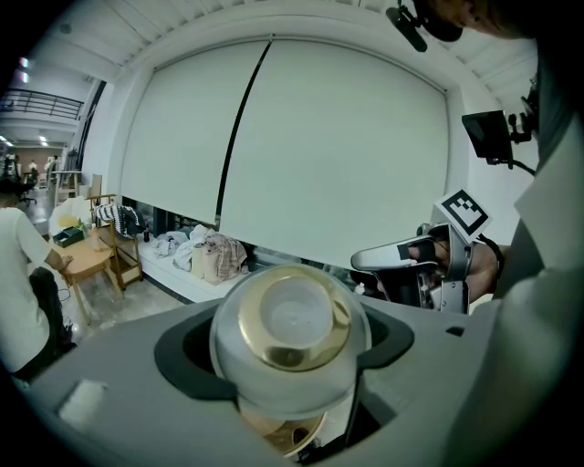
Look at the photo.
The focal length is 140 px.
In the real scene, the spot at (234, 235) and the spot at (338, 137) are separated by 104.4 centimetres, point to point.
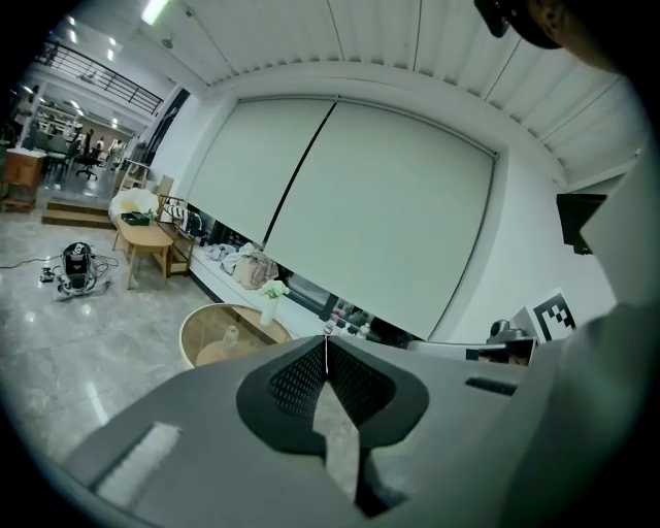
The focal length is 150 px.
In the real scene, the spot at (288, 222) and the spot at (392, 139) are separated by 128.4 centimetres, point to point.
